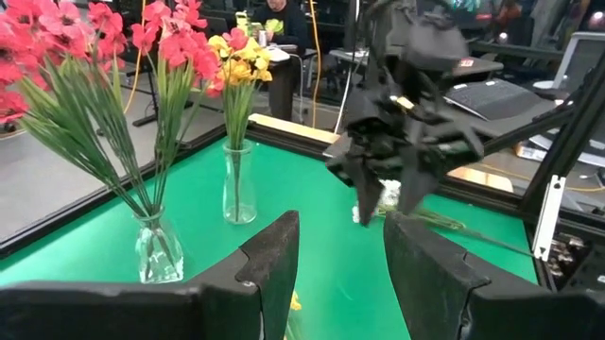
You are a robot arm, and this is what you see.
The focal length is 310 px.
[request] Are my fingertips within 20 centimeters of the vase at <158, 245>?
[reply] nope
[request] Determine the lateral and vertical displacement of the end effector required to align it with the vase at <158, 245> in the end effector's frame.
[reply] left by 20.4 centimeters, then down by 17.0 centimeters
